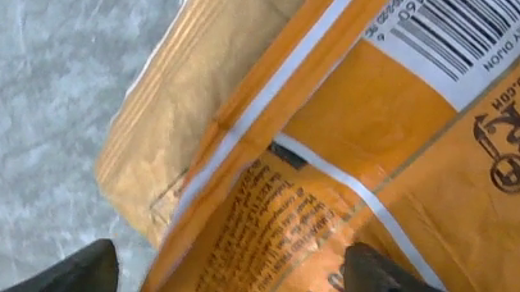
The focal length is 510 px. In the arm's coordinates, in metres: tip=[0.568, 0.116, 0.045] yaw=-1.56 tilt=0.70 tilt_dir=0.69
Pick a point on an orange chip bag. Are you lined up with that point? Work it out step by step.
Orange chip bag: at (471, 141)
Spot straight below the gripper: (242, 243)
Error right in the image ≈ 0.058 m
Error up in the image ≈ 0.037 m
Image right, in the arm's axes = (cos(yaw), sin(yaw)) = (cos(-1.56), sin(-1.56)) = (0.011, -1.000)
Image up, in the arm's axes = (-sin(yaw), cos(yaw)) = (1.000, 0.011)
Move = error right × image right + error up × image up = 0.058 × (0.011, -1.000) + 0.037 × (1.000, 0.011) = (0.038, -0.058) m
Target = tip + move = (0.568, 0.116) + (0.038, -0.058) = (0.606, 0.058) m
Distance to move = √(0.038² + (-0.058)²) = 0.069 m
Lined up (within 0.02 m)? 0.069 ≥ 0.02, so no
